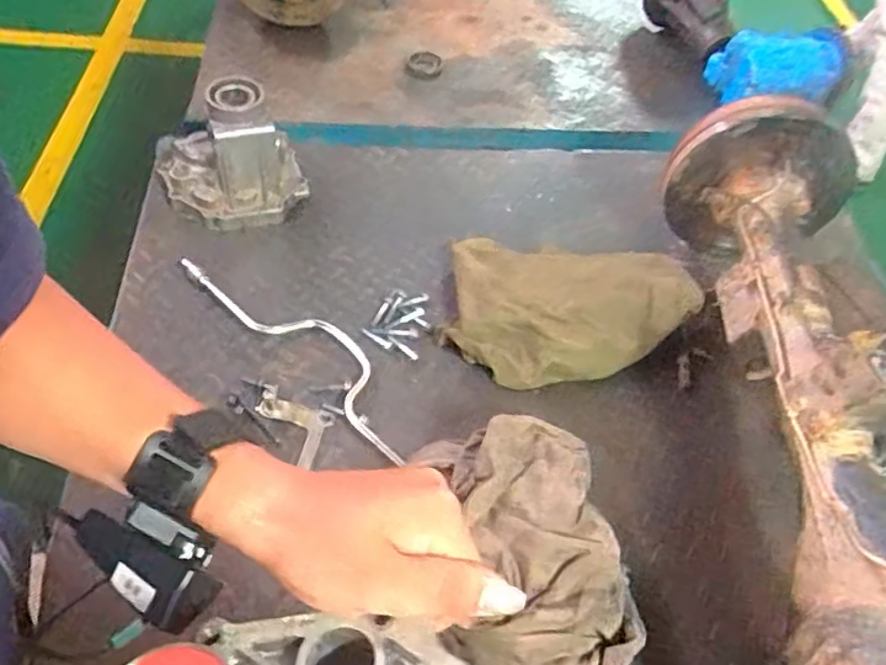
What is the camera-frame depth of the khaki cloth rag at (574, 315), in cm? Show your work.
Opposite edges: (453, 282), (703, 304)
Actual size parallel to the image plane ≈ 31.3 cm
Apparent size = √((703 - 453)² + (304 - 282)²) = 251 px
Focal length ≈ 700 px
Depth = focal length × actual size / apparent size = 700 × 31.3 / 251 = 87.3 cm
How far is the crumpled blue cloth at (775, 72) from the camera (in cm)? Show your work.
Opposite edges: (703, 67), (849, 66)
Actual size parallel to the image plane ≈ 23.5 cm
Apparent size = √((849 - 703)² + (67 - 66)²) = 146 px
Depth = focal length × actual size / apparent size = 700 × 23.5 / 146 = 112.7 cm
